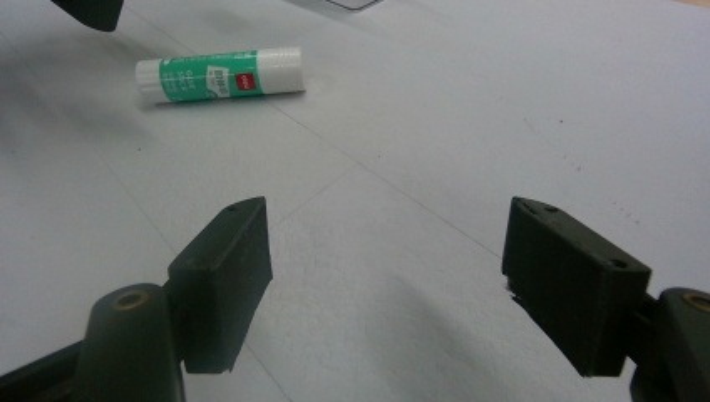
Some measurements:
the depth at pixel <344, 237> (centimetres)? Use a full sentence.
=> Pixel <344, 237> appears at a camera distance of 15.7 cm.
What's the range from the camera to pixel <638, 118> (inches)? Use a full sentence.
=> Seen from the camera, pixel <638, 118> lies at a depth of 7.8 in.
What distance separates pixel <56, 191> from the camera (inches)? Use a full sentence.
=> Pixel <56, 191> appears at a camera distance of 7.3 in.
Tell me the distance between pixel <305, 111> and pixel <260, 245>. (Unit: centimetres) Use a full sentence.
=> Going straight from pixel <305, 111> to pixel <260, 245> covers 13.6 cm.
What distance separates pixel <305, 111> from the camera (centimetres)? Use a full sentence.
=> Pixel <305, 111> lies at roughly 21.3 cm from the camera.
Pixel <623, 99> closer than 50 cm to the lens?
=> Yes
